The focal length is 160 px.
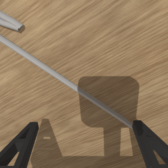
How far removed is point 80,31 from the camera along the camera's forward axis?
10.3 cm

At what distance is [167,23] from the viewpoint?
0.100m

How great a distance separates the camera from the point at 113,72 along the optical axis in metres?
0.117

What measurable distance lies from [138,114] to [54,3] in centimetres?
10.3

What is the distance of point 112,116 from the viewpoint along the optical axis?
0.137m

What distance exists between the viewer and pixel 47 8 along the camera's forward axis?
97 millimetres

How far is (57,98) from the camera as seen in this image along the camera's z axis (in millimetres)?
129

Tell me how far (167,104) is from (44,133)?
10.6cm

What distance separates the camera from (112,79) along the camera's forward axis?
0.119 meters

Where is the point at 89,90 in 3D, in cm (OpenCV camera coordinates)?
(0.4, 0.5, 12.5)

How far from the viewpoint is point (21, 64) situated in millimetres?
116

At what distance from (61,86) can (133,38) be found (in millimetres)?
61

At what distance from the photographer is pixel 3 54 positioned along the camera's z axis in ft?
0.367

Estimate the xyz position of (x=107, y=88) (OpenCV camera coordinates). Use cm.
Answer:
(1.8, 0.4, 12.4)

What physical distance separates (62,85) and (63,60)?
0.020 m

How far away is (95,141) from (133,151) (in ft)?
0.126

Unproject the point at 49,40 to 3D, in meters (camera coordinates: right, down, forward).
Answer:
(-0.023, -0.028, 0.107)
